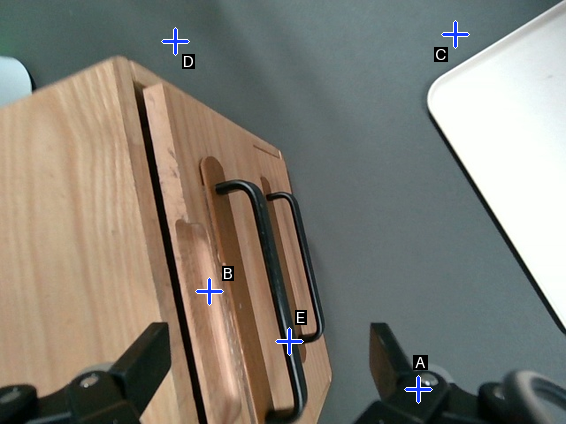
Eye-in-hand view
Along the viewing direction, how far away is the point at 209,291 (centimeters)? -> ~22.3 cm.
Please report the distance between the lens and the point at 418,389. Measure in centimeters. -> ~9.1 cm.
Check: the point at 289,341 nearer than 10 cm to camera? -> No.
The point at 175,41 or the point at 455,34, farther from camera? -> The point at 175,41.
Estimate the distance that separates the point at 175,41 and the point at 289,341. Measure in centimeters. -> ~54.2 cm.
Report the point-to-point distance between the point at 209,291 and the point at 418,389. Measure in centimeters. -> ~15.8 cm.
